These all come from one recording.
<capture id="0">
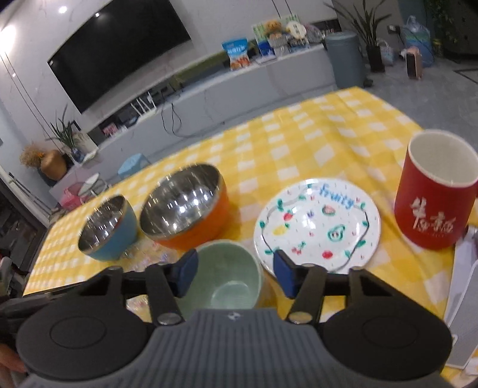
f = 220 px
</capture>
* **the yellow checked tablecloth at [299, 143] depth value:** 14.1 inches.
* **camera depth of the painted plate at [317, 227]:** 9.4 inches.
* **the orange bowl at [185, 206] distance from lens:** 12.2 inches.
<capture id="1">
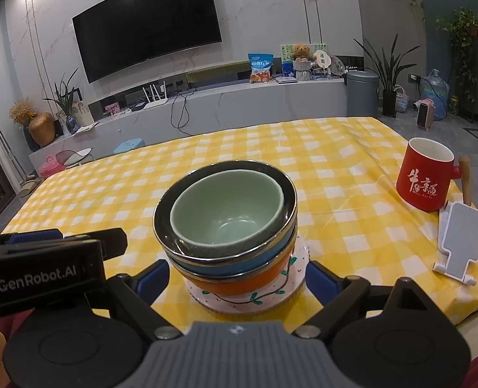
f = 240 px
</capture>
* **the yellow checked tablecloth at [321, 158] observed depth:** 18.1 inches.
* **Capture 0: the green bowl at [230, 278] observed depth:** 9.1 inches.
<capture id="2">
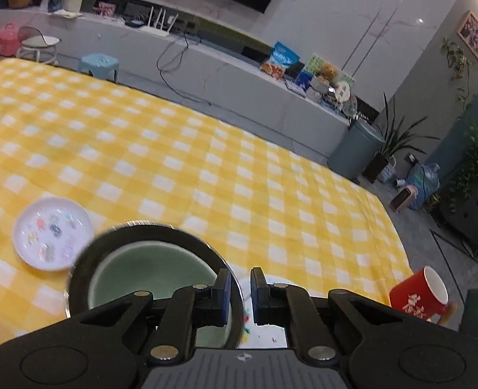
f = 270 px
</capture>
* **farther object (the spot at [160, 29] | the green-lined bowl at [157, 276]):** The spot at [160, 29].
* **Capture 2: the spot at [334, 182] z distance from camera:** 25.2 inches.
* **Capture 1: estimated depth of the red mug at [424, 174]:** 10.2 inches.
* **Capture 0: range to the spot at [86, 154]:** 72.3 inches.
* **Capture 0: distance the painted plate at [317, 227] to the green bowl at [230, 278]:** 4.4 inches.
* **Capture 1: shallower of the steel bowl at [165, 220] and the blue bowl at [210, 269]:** The blue bowl.
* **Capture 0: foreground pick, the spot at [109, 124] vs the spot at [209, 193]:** The spot at [209, 193].
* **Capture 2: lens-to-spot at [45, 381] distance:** 1.5 inches.
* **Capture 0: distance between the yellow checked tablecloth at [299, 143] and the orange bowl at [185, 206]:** 8.3 inches.
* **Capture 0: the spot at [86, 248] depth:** 12.7 inches.
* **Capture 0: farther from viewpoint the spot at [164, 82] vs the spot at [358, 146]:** The spot at [164, 82].
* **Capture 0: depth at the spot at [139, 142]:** 65.8 inches.
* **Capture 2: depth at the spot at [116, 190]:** 13.1 inches.
